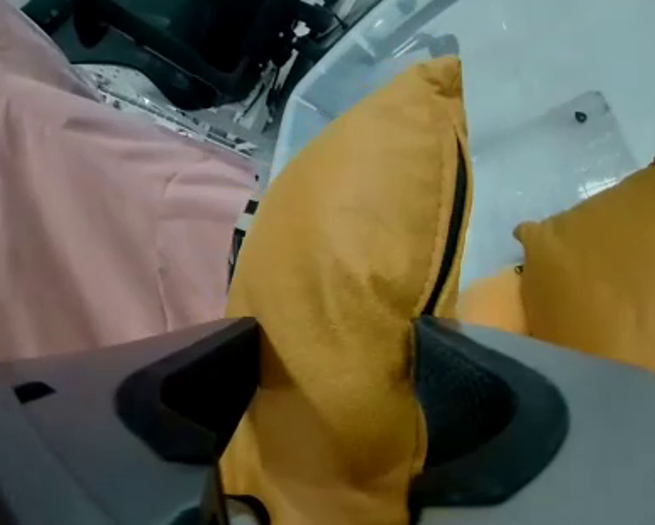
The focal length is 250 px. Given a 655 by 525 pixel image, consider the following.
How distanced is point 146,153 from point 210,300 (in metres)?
0.23

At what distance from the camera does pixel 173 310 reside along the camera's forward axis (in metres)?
0.32

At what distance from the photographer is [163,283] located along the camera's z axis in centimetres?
31.0

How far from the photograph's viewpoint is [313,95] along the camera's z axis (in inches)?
12.78

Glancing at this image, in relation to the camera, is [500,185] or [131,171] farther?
[500,185]

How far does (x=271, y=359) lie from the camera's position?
0.318ft

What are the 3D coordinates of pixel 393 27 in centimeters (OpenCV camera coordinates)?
(8.1, -27.3, 21.5)

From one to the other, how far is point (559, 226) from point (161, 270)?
0.46m

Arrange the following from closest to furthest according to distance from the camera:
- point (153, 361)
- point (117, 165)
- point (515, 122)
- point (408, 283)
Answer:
point (153, 361), point (408, 283), point (117, 165), point (515, 122)

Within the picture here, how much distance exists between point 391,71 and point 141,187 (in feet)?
1.22

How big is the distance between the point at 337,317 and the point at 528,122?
455 millimetres

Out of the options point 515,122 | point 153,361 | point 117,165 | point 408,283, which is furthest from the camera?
point 515,122

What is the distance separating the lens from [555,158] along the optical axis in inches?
10.96

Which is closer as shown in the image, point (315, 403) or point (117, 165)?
point (315, 403)

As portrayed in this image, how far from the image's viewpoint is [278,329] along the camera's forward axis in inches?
3.75

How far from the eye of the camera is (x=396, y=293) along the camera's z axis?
0.280 feet

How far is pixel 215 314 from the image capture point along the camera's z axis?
0.36 metres

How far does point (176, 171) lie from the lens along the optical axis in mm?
310

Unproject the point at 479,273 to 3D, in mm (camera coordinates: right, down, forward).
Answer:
(235, 27, 371)

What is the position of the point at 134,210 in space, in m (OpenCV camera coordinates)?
(-0.243, -0.052, 0.276)

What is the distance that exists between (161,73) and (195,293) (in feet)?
1.86

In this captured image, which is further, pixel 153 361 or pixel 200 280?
pixel 200 280

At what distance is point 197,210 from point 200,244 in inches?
1.81
